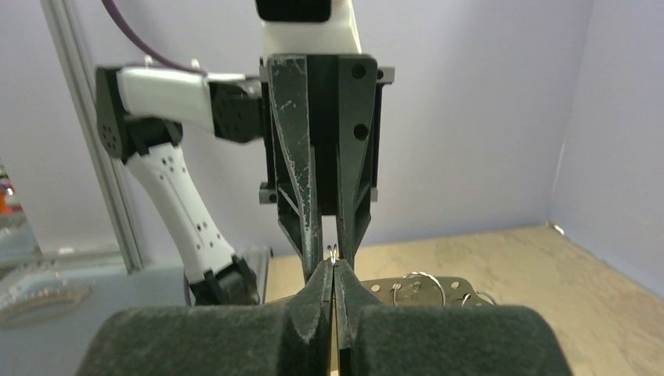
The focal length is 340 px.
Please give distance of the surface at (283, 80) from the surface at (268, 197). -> About 8 cm
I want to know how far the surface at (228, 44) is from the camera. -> About 66 cm
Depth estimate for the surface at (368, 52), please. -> About 69 cm
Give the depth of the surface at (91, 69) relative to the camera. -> About 65 cm
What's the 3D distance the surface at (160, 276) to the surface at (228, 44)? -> About 51 cm
